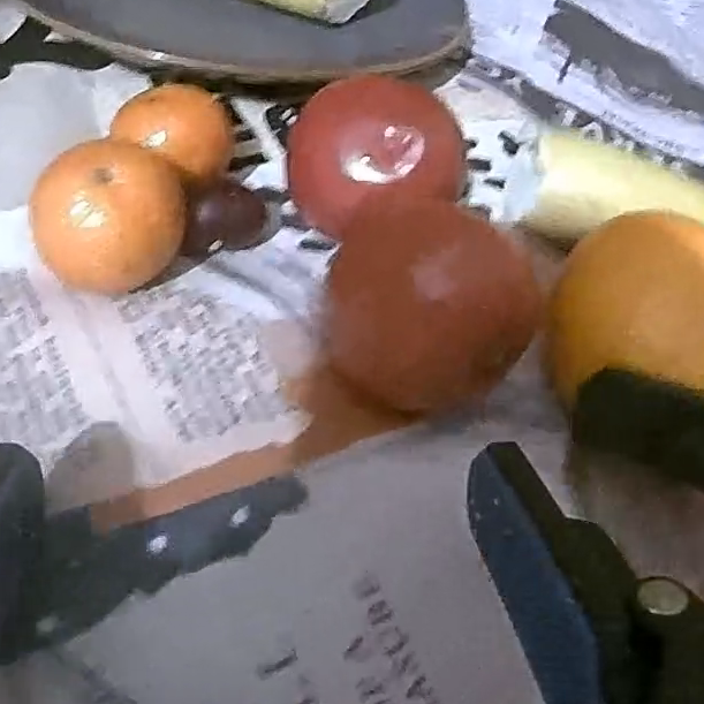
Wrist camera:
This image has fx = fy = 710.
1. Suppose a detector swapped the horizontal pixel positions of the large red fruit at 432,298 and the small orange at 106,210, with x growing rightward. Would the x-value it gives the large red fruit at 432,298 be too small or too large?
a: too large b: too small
b
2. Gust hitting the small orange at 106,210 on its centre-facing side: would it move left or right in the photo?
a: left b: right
a
